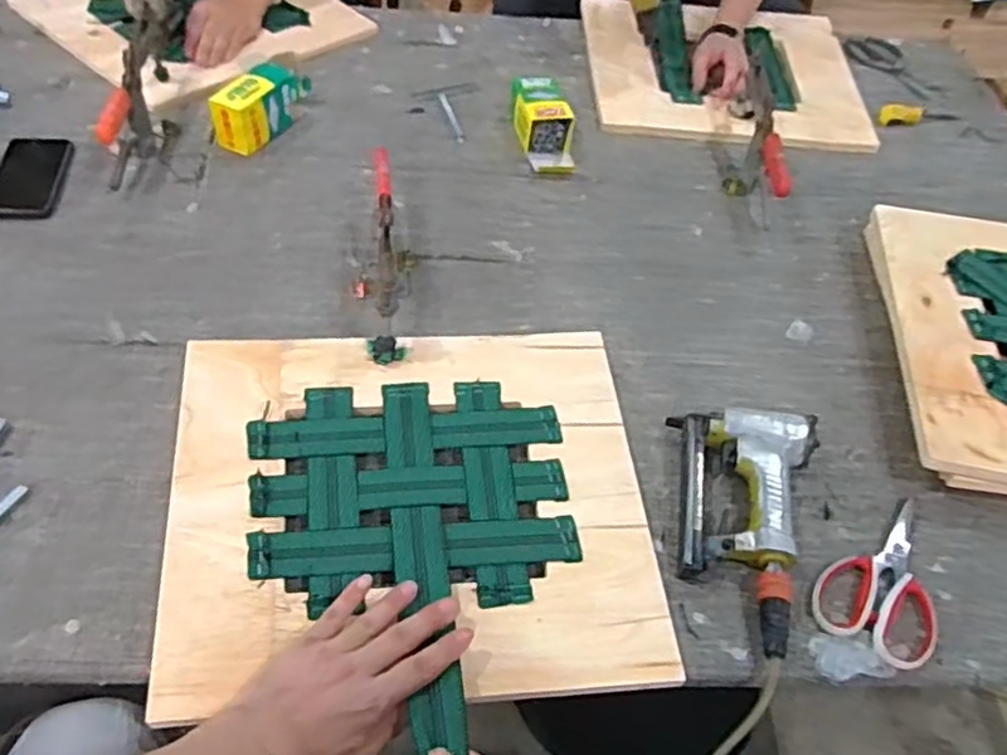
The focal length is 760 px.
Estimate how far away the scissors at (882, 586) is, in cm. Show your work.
Edge pixels: (903, 501), (903, 672)
Actual size parallel to the image plane ≈ 15.6 cm
Size in the image = 672 - 501 = 171 px
Depth = focal length × actual size / size in the image = 760 × 15.6 / 171 = 69.3 cm
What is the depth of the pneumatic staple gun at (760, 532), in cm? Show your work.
Edge pixels: (802, 415), (768, 662)
Actual size parallel to the image plane ≈ 22.9 cm
Size in the image = √((802 - 768)² + (662 - 415)²) = 249 px
Depth = focal length × actual size / size in the image = 760 × 22.9 / 249 = 69.9 cm
